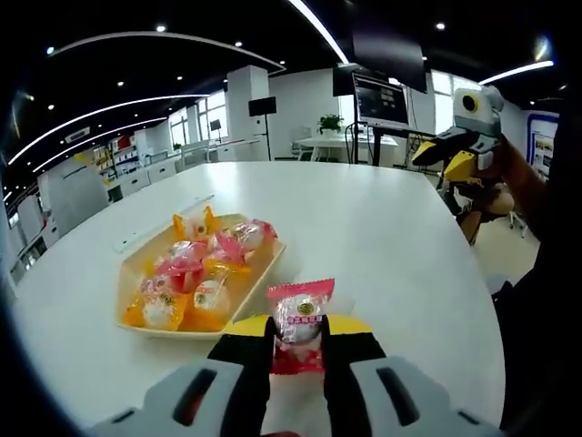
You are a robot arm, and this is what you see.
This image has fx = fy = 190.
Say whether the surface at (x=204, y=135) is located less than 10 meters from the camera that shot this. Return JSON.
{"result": true}
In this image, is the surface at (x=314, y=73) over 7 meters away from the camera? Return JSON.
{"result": false}
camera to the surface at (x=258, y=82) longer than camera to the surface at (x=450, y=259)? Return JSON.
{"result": true}
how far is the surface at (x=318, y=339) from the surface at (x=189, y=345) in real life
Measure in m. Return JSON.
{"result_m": 0.12}
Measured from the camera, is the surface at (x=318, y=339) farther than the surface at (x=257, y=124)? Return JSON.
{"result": false}
